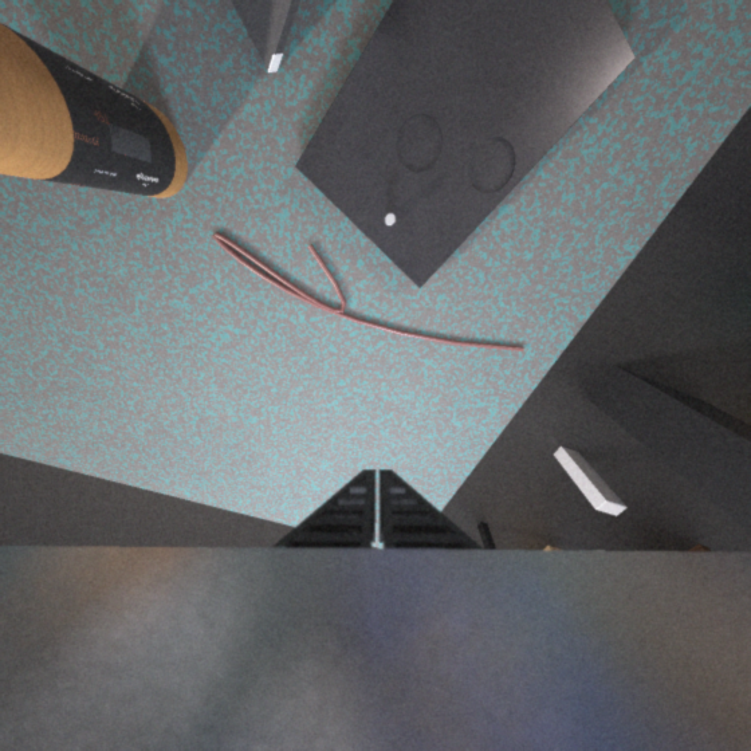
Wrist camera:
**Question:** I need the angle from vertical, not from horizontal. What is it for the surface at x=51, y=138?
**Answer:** 0 degrees

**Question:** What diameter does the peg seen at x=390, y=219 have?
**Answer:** 0.7 centimetres

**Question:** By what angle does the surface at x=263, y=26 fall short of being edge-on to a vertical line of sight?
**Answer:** 44 degrees

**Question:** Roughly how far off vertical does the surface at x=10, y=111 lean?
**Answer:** 30 degrees

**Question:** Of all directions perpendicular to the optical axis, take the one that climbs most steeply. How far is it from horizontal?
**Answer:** 28 degrees

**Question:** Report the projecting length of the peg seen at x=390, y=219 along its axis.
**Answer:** 2.5 centimetres

